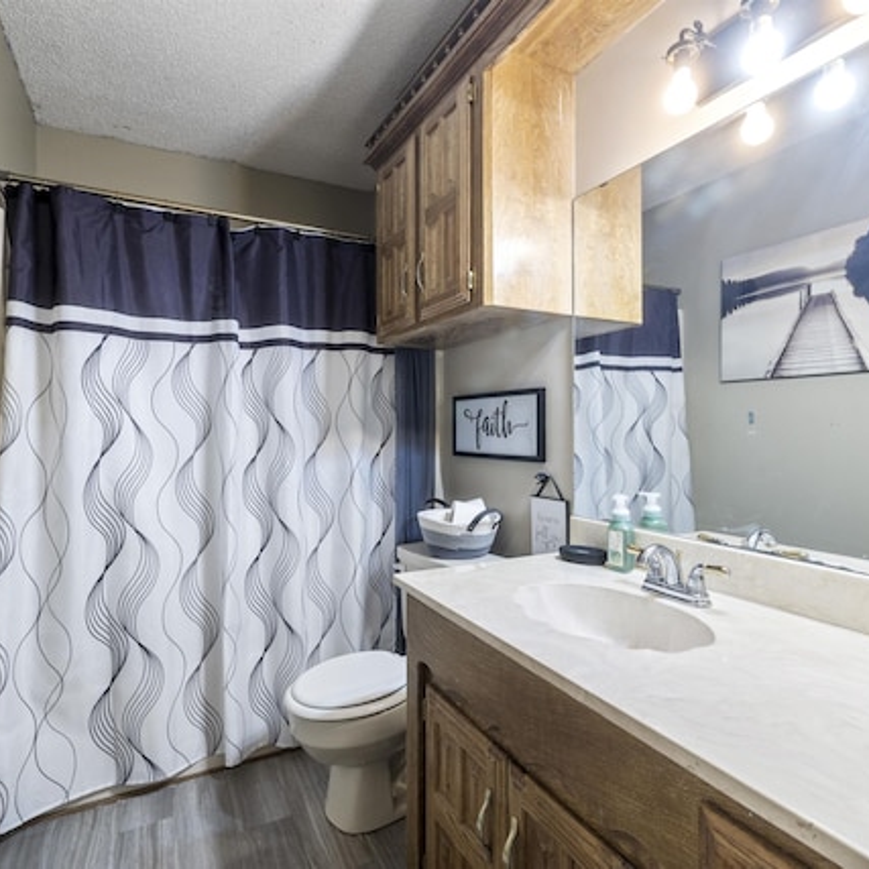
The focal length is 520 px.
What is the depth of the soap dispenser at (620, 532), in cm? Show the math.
Opposite edges: (623, 493), (619, 571)
True size ≈ 20.2 cm
Size in the image = √((623 - 619)² + (571 - 493)²) = 78 px
Depth = focal length × true size / size in the image = 520 × 20.2 / 78 = 134.7 cm
